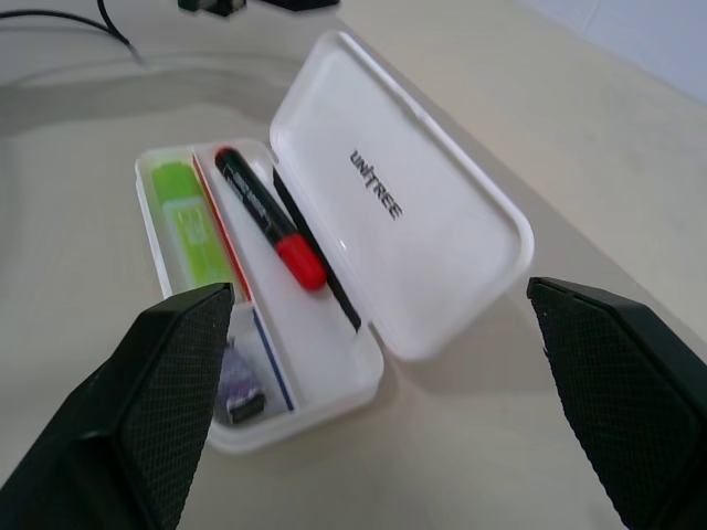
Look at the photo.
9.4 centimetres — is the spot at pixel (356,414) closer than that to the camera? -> No.
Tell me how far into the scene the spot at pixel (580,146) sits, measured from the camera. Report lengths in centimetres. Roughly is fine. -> Close to 44 centimetres.
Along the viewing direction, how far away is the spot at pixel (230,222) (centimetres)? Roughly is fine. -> Estimated at 28 centimetres.
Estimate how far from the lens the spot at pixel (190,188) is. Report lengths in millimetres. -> Its depth is about 281 millimetres.
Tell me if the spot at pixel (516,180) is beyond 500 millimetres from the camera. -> No.
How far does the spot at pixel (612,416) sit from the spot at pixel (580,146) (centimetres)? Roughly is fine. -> Looks like 44 centimetres.
